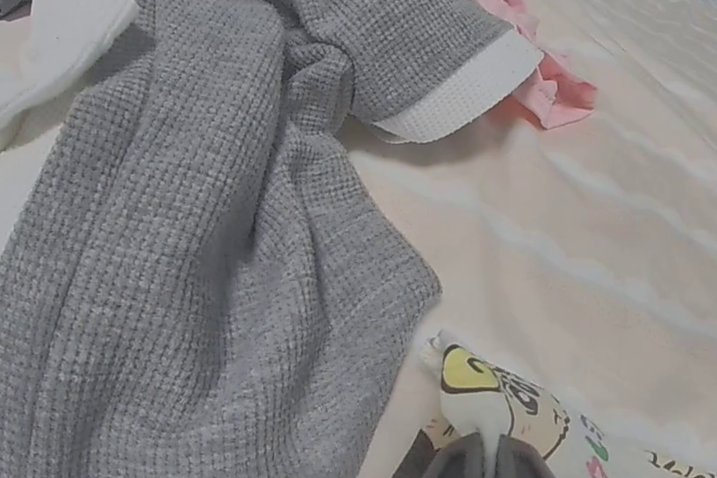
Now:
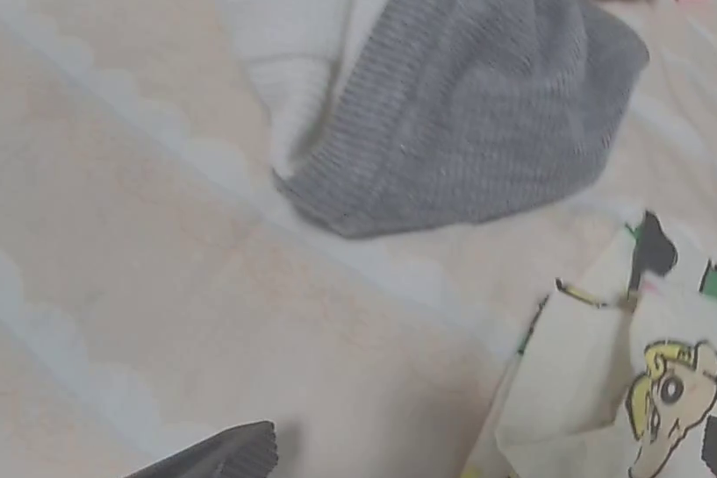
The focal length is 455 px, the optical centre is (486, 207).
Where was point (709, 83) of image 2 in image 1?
[565, 263]
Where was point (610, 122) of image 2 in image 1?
[350, 423]
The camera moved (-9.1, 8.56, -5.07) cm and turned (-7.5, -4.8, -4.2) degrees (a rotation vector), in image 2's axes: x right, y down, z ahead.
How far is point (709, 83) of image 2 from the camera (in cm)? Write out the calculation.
In image 1: (565, 263)
Lens distortion: too large to triangulate
Depth ≈ 28.2 cm
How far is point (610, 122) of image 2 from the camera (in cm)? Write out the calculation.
In image 1: (350, 423)
Lens distortion: too large to triangulate
Depth ≈ 19.6 cm
